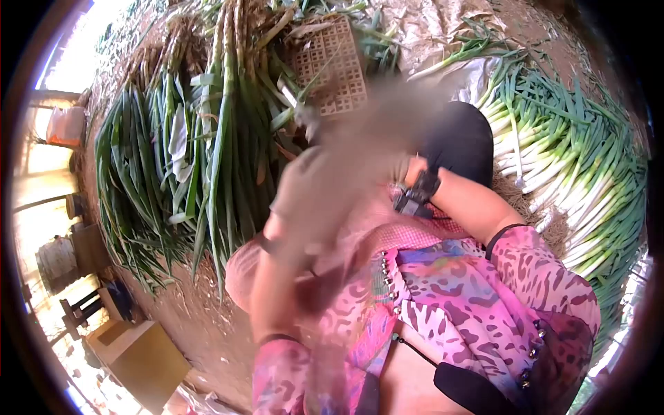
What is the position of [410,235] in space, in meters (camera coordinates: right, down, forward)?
(0.142, 0.050, 0.391)

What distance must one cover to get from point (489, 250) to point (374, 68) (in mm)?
807

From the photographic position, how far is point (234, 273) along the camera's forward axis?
1.296 feet

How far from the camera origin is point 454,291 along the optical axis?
185 millimetres

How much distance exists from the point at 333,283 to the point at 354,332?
0.21 m

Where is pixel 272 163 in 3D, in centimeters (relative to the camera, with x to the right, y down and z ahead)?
(-17.7, -12.5, 55.8)

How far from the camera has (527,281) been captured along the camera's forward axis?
14.1cm

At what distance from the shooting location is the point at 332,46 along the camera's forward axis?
1.749ft

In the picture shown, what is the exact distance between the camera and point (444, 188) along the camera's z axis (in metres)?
0.30

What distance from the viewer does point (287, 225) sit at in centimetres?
31.5

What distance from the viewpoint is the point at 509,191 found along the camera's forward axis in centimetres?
54.5

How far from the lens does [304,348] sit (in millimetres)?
261

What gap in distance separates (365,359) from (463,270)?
0.14 m

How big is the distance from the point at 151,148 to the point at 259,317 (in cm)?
57.0

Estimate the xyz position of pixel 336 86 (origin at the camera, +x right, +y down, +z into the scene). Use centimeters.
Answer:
(-0.2, -35.3, 54.3)

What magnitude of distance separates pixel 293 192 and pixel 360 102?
386 mm

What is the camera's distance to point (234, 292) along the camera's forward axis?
0.39 m
